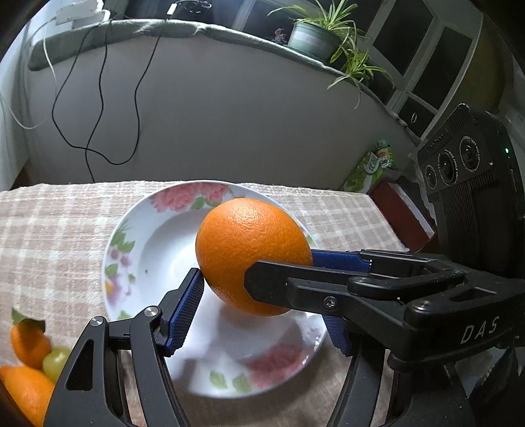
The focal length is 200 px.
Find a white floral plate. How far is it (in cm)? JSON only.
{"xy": [232, 353], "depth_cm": 11.5}
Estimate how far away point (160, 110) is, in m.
0.37
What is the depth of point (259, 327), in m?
0.14
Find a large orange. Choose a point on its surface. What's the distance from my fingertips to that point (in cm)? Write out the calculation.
Where the fingertips would meet: pixel (258, 271), depth ~ 13.1 cm
Large orange: pixel (243, 232), depth ~ 9.5 cm
Ahead = object depth - fingertip depth = 9.5 - 13.1 = -3.6 cm
Right of the fingertips ~ -0.7 cm
Down from the fingertips ~ -2.8 cm
Straight-line distance = sqrt(ahead**2 + right**2 + down**2) = sqrt((-3.6)**2 + (-0.7)**2 + (-2.8)**2) = 4.6 cm
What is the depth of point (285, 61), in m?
0.37
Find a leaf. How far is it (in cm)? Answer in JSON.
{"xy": [217, 378], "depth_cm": 9.0}
